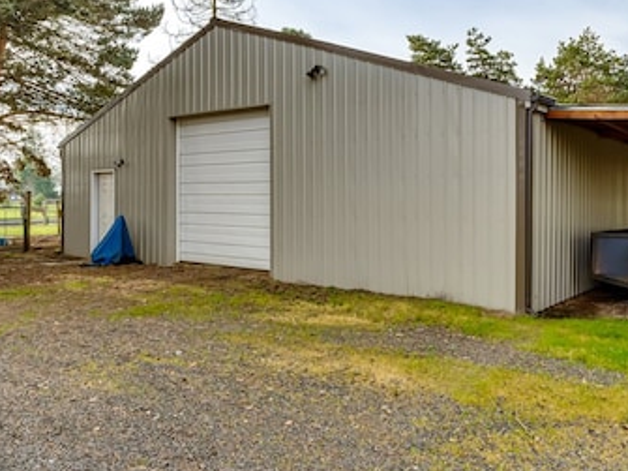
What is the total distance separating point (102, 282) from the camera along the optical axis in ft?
28.6

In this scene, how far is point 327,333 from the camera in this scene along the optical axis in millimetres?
5436

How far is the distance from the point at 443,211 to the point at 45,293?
526cm

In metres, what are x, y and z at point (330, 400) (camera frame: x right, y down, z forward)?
(0.13, 1.05, 3.63)

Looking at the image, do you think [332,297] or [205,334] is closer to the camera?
[205,334]

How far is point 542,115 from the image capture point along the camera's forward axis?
6055mm

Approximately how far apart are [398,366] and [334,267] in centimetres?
347

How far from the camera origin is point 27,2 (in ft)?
25.1

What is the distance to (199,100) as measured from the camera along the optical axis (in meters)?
9.54

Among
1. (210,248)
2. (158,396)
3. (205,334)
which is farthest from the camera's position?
(210,248)

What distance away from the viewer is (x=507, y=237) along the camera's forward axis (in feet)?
19.6

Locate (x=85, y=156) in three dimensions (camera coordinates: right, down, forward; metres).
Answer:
(-4.56, -1.63, 11.97)

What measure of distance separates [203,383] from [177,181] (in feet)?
21.6

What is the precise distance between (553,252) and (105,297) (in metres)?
5.66

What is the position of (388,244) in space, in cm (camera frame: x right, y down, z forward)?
(99, 11, 711)

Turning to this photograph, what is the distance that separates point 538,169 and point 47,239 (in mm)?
15439

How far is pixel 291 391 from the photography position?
12.5ft

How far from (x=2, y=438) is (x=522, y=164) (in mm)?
4980

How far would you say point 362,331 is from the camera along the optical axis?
547 cm

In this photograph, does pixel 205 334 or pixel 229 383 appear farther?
pixel 205 334

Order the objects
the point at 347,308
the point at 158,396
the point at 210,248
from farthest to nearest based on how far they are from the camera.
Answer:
1. the point at 210,248
2. the point at 347,308
3. the point at 158,396

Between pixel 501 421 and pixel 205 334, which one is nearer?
pixel 501 421

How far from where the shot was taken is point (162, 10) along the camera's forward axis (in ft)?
44.4
